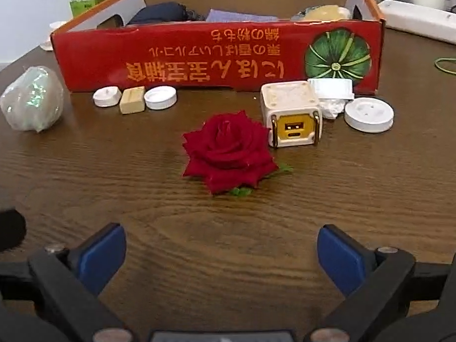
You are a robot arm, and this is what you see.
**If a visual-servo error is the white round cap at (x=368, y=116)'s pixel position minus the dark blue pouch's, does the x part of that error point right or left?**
Right

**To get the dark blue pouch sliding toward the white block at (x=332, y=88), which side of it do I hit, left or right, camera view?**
Left

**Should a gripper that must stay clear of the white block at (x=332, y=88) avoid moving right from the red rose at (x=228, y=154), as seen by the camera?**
Yes

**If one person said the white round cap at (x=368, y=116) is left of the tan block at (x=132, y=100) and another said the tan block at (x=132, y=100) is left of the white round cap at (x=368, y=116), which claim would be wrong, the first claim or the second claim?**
The first claim

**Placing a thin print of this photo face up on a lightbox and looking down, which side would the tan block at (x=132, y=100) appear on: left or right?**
Left

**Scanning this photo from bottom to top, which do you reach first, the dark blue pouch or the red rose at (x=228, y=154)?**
The red rose

